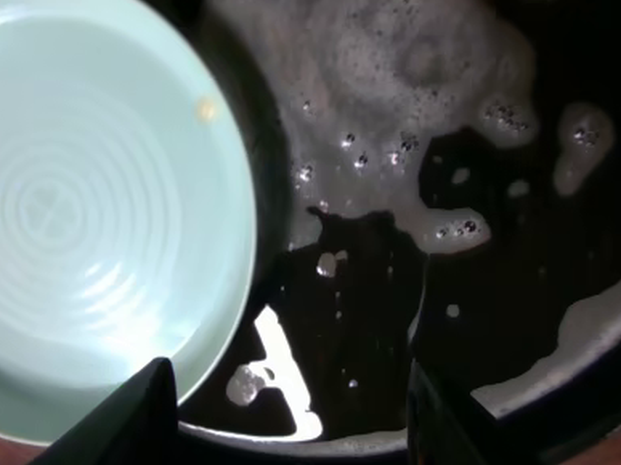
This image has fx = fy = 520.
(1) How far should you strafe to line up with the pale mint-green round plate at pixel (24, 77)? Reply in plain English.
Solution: I'd say 0.105 meters to the left.
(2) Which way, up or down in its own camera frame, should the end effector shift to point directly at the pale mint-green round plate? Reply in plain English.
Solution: Direction: up.
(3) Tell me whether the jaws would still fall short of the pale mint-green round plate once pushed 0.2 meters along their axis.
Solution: No.
